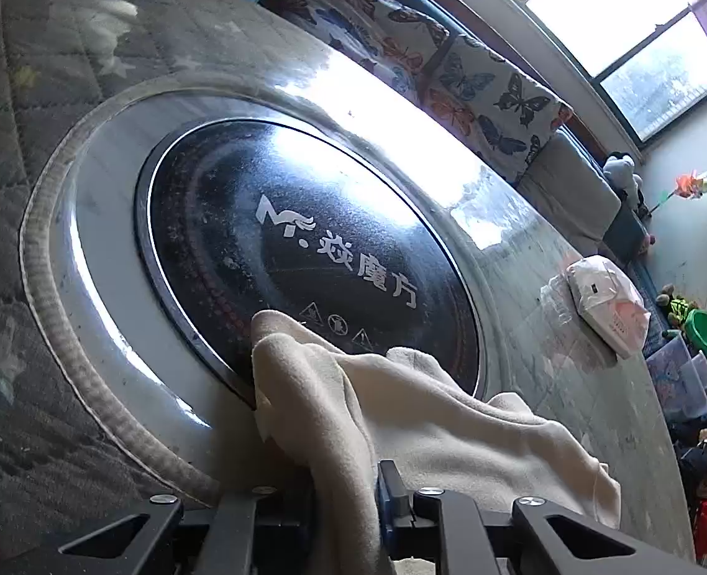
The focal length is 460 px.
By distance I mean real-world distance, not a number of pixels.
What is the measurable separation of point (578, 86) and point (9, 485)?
301.7cm

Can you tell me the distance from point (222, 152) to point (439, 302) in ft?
0.551

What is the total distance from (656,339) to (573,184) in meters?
0.865

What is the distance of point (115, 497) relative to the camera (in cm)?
11.6

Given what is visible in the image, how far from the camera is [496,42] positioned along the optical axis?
1.976 m

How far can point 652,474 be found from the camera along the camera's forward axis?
42.1cm

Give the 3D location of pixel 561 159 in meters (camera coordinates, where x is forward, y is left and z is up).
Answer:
(1.918, -0.941, 0.613)

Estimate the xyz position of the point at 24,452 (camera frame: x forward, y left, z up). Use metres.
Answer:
(0.105, 0.098, -0.044)

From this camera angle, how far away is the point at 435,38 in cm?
157.9

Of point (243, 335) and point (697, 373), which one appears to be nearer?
point (243, 335)

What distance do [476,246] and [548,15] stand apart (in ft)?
8.751

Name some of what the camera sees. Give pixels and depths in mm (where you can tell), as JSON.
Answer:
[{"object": "cream garment", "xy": [425, 414], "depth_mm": 193}, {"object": "round glass-topped table", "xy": [543, 271]}]

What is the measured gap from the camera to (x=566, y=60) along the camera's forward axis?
89.88 inches

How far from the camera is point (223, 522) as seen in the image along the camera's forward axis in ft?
0.269

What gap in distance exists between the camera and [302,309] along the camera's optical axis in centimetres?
22.2

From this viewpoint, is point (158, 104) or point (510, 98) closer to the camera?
point (158, 104)

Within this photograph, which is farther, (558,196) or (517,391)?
(558,196)

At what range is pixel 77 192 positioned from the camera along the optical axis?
17.3 cm
